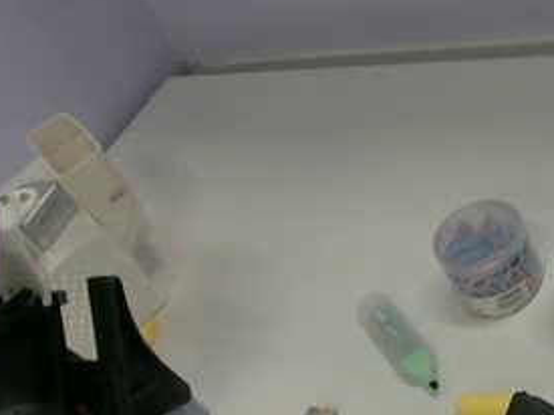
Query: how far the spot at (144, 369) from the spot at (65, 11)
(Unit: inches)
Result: About 23.2 in apart.
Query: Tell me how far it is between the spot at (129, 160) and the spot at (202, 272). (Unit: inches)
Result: They're about 10.9 in apart.
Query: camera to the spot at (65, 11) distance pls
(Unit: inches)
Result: About 38.0 in from the camera.
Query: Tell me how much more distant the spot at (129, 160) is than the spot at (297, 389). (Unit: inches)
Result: 15.3 in, approximately.
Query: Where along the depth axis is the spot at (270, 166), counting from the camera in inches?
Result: Estimated at 30.9 in.
